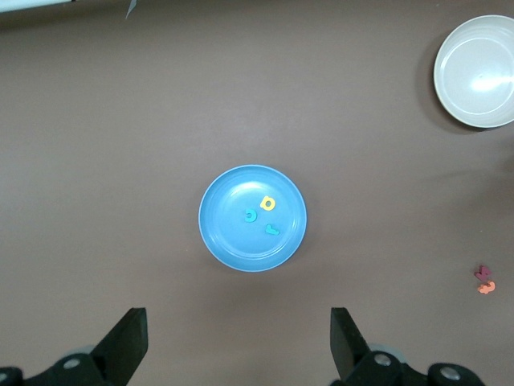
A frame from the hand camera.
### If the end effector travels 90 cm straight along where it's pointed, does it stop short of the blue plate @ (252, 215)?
no

